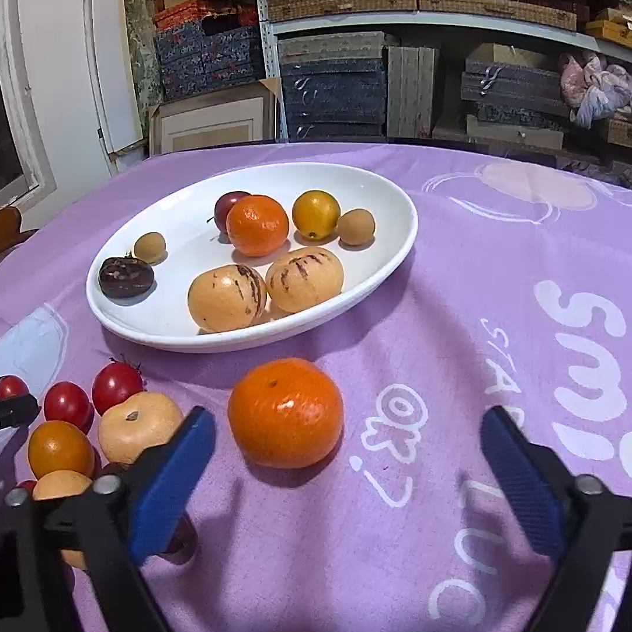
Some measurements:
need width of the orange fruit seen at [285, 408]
4.6 centimeters
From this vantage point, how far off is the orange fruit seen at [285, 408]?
12.7 centimeters
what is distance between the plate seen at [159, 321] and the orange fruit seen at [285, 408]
13.9 centimeters
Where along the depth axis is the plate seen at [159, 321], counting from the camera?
21.6 centimeters
